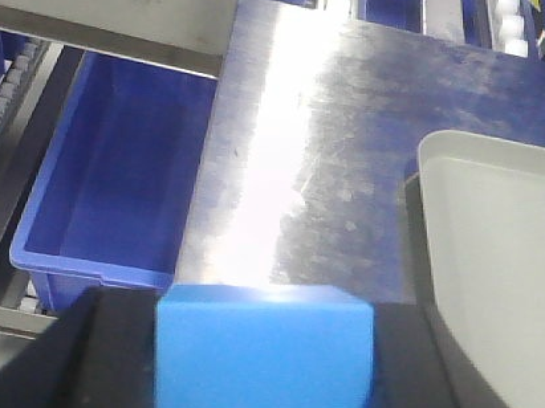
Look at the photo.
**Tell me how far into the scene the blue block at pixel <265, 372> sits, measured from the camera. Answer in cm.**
I'd estimate 10.0 centimeters.

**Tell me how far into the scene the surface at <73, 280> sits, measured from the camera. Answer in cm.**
I'd estimate 79.9 centimeters.

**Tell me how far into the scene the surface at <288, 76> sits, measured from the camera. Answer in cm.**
I'd estimate 45.9 centimeters.

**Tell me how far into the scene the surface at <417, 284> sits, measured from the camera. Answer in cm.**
I'd estimate 35.4 centimeters.

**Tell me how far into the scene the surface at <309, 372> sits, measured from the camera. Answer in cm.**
I'd estimate 10.1 centimeters.

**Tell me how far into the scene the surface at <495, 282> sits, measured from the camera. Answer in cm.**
I'd estimate 37.3 centimeters.

